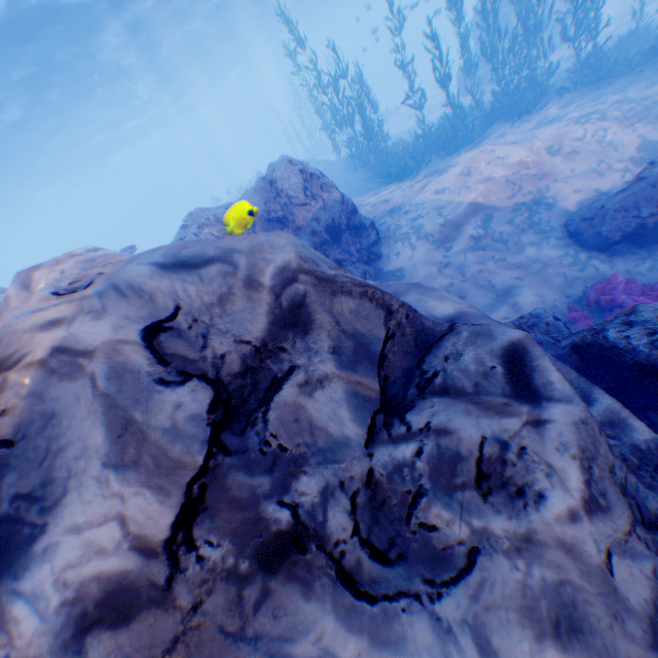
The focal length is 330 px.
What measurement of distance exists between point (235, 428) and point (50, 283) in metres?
2.61

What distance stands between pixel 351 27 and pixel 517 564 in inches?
3523

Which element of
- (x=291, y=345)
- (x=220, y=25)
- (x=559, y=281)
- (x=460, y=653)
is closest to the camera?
(x=460, y=653)

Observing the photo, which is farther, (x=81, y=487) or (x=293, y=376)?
(x=293, y=376)

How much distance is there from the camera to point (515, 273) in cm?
714

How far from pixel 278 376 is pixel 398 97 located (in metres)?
54.7

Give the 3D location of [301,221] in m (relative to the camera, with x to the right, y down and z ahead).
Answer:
(-0.69, -2.71, 8.30)

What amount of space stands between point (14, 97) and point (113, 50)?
633 centimetres

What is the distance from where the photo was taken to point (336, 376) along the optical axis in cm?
216

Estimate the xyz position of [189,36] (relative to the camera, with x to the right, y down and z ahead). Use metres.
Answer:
(-10.65, -22.37, 25.16)

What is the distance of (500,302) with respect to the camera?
673cm

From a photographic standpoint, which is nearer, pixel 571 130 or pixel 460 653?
pixel 460 653

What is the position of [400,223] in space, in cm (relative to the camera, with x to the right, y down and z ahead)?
(197, -290, 905)

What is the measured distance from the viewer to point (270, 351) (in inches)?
86.7

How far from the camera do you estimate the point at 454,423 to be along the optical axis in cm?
209

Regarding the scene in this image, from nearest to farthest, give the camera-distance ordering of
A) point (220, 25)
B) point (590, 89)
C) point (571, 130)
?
point (571, 130) → point (590, 89) → point (220, 25)

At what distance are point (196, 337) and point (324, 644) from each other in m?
1.74

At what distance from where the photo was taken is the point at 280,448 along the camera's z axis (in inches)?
78.0

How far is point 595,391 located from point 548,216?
6.41 m

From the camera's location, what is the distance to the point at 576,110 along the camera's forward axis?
11.2m

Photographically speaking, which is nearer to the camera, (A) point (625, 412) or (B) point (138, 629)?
(B) point (138, 629)

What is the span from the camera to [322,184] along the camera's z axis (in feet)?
28.8

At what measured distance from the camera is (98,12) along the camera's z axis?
1634 centimetres
